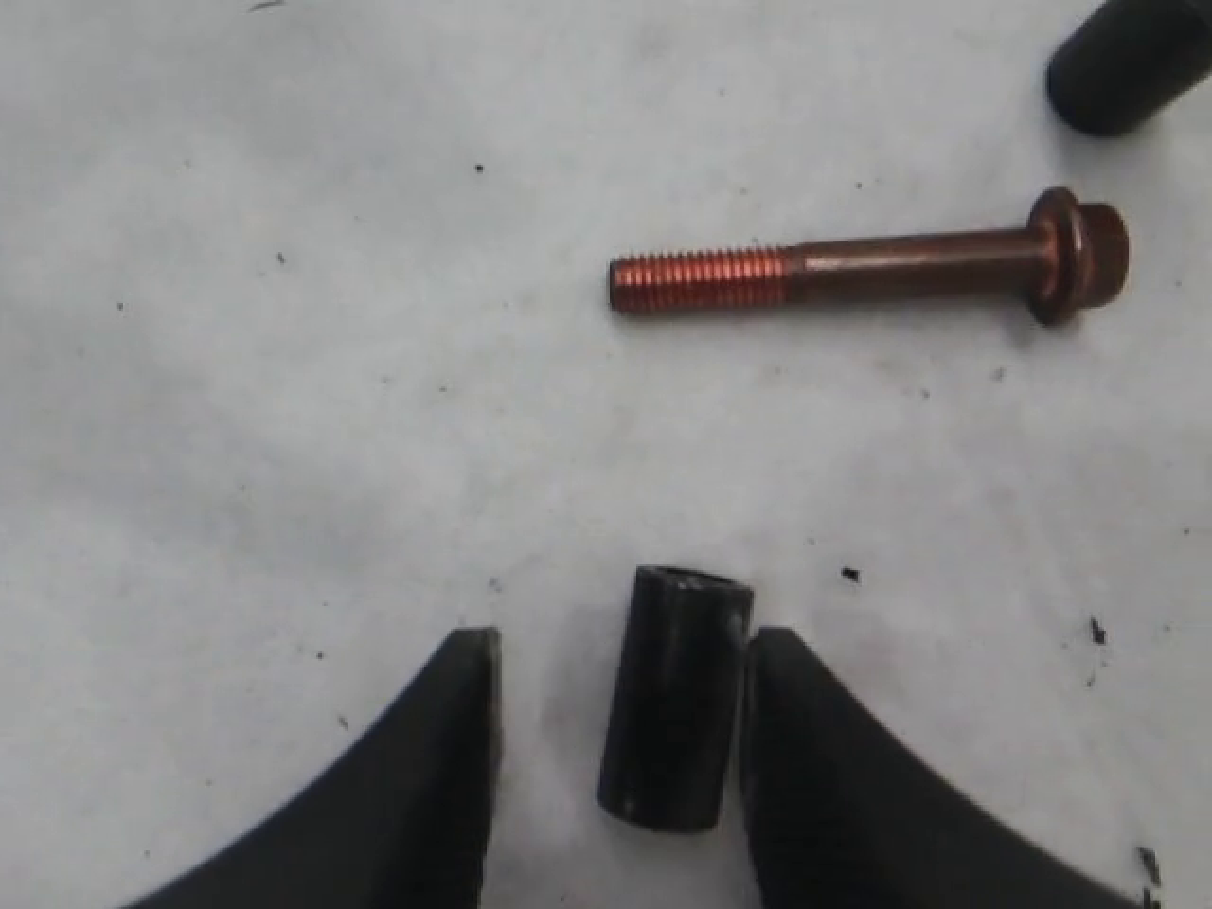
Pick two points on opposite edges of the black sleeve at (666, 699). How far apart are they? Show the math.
Real size ~ 1.7 cm
Edge pixels: (613, 690), (734, 711)
Apparent size = sqrt((734 - 613)**2 + (711 - 690)**2) = 123 px
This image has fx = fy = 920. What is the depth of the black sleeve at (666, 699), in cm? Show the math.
Depth = focal length * real size / apparent size = 920 * 1.7 / 123 = 12.7 cm
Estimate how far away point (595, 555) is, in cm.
13.9
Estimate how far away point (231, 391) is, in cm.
14.1
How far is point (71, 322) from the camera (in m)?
0.142
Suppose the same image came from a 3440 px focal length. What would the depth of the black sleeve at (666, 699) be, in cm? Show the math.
Depth = focal length * real size / apparent size = 3440 * 1.7 / 123 = 47.5 cm
